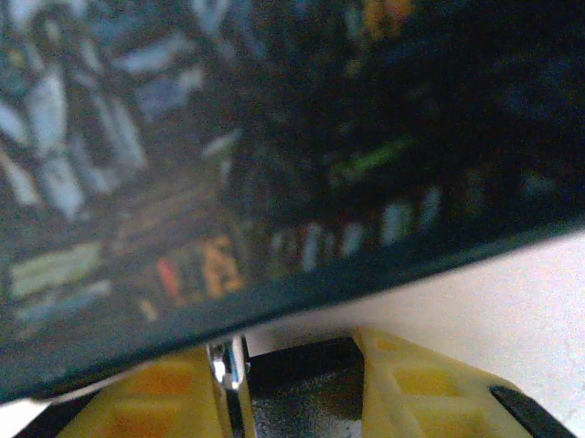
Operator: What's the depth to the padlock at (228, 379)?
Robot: Looks like 6.8cm.
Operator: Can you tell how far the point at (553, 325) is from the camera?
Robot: Maybe 8.5cm.
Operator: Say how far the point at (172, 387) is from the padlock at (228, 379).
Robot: Just about 1.3cm.
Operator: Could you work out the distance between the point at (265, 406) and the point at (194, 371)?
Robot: Around 1.7cm, point to point.
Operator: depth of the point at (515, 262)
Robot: Around 8.6cm.
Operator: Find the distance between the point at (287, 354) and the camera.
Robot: I'd say 8.3cm.
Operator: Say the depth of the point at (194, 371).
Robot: The depth is 7.1cm.
